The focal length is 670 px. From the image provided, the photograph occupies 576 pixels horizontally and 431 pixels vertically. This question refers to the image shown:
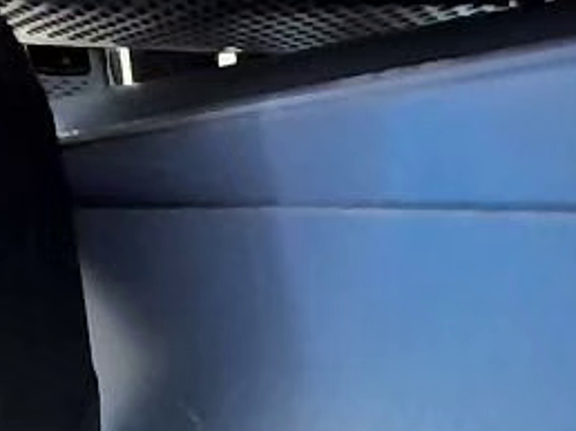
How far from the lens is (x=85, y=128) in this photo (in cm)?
7.1

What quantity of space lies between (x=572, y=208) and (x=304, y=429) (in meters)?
0.035

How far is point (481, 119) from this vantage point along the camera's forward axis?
0.158ft

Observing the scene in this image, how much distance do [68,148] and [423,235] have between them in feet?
0.132

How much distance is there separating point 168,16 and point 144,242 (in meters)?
0.024

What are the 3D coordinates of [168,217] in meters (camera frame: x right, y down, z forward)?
(-0.012, 0.000, 0.067)

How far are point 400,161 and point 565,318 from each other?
0.054 feet

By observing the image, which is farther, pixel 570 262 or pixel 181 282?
pixel 181 282

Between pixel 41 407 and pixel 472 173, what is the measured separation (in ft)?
0.152

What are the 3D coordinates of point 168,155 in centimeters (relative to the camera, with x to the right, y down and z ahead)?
(-1.2, -0.6, 6.5)

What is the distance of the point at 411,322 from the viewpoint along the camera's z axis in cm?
5.7

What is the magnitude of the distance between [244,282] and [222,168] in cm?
1.2

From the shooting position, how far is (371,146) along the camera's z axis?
0.053m

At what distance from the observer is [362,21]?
69 mm

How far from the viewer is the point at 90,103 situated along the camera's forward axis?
3.04 inches

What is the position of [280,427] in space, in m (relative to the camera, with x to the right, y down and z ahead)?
(-0.001, 0.022, 0.070)

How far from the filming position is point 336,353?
0.063 m

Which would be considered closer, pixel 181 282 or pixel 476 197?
pixel 476 197

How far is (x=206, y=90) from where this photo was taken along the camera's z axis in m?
0.065

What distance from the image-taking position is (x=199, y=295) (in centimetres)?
7.0
